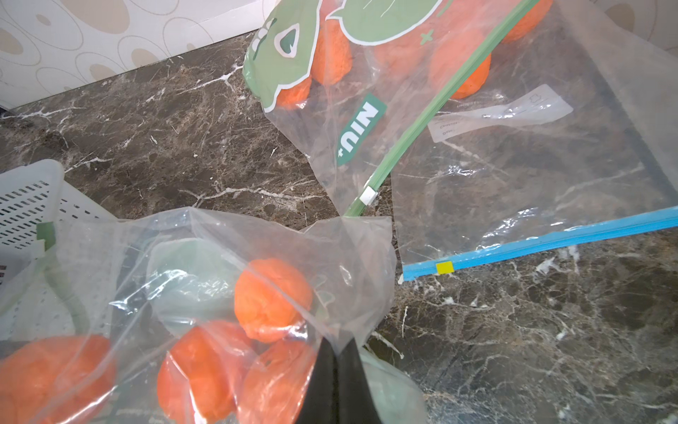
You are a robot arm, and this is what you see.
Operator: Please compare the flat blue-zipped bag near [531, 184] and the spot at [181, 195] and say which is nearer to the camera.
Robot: flat blue-zipped bag near [531, 184]
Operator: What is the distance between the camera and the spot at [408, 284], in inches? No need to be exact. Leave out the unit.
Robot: 10
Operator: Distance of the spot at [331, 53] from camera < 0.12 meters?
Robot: no
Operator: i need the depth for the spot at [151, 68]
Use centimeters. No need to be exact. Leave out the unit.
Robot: 48
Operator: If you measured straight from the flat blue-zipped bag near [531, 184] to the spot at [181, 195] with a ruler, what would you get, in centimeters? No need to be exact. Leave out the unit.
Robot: 45
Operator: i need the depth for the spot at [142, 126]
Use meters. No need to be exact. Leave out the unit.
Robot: 0.43
